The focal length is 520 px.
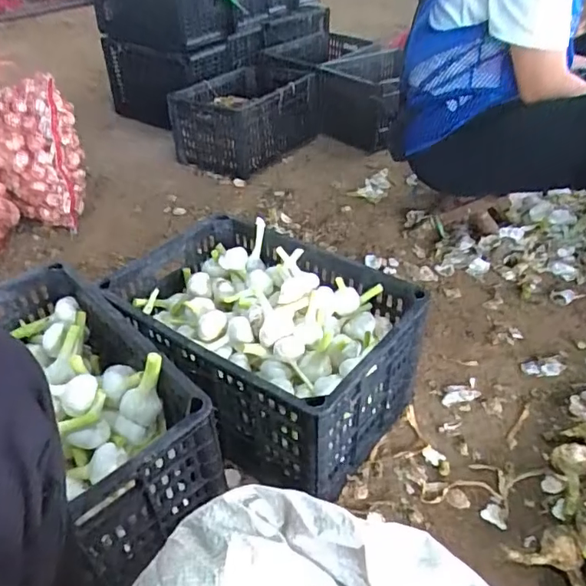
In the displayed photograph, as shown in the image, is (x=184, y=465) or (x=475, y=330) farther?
(x=475, y=330)

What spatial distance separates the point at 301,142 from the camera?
1889 millimetres

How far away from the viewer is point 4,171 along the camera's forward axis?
47.89 inches

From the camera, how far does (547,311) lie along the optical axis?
114.7 cm

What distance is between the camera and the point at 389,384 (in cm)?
80.5

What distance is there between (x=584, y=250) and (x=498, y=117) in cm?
40.1

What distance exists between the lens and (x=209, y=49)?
2278 mm

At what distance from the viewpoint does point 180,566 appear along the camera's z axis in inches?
14.04

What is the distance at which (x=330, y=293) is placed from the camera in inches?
32.62

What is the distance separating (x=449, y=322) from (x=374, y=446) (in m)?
0.394

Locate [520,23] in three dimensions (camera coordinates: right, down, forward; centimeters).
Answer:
(48.7, -57.8, 111.6)

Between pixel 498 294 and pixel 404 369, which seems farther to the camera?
pixel 498 294

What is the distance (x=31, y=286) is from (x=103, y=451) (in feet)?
1.038

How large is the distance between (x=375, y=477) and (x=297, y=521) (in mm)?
465

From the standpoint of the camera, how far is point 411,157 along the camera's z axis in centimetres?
128.5

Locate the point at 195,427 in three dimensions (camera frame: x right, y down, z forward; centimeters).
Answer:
(-11.1, 15.4, 59.4)

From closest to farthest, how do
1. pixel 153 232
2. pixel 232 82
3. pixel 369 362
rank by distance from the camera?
pixel 369 362
pixel 153 232
pixel 232 82

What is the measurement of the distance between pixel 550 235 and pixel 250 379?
1023mm

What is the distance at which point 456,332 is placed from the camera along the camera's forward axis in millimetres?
1091

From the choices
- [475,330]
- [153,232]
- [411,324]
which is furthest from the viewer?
[153,232]

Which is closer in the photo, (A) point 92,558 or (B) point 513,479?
(A) point 92,558

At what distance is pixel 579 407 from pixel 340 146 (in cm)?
128.4

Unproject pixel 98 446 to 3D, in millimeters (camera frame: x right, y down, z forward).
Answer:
(-251, 198, 671)
